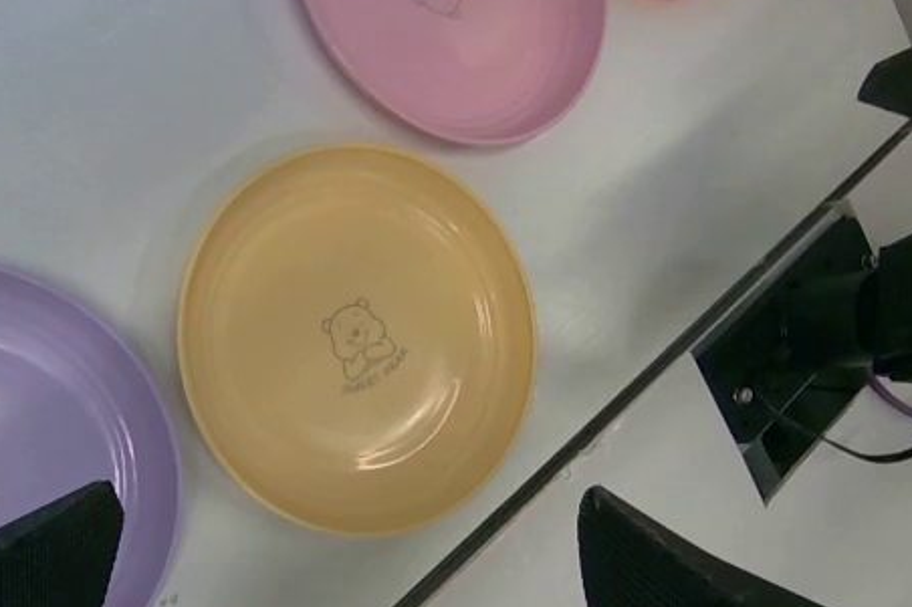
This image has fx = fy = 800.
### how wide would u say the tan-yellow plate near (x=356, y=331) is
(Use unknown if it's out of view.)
19.9 centimetres

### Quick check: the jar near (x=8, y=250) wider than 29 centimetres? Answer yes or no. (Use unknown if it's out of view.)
unknown

